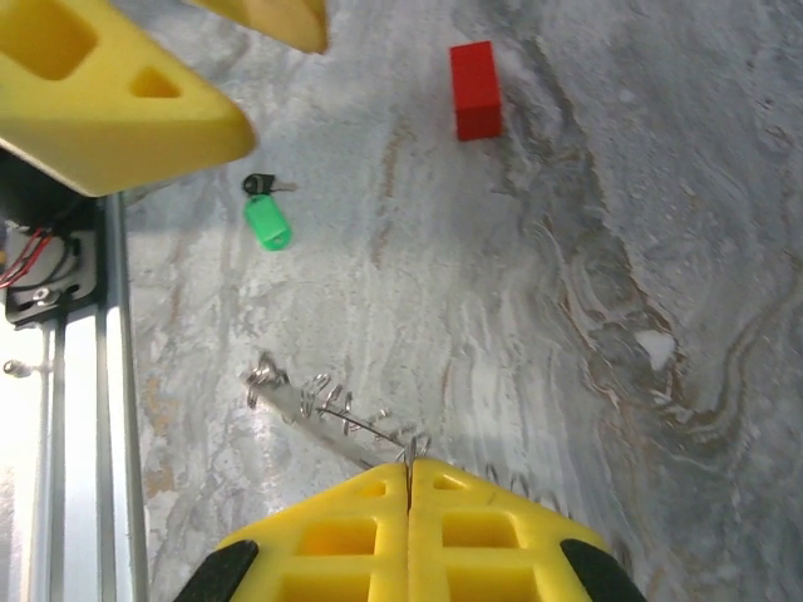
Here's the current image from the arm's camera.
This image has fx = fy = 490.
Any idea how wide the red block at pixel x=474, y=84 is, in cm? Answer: Maybe 2.8 cm.
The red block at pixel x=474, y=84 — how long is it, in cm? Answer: I'd put the red block at pixel x=474, y=84 at 6.4 cm.
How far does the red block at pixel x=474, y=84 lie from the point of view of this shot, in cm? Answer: The red block at pixel x=474, y=84 sits about 31.7 cm away.
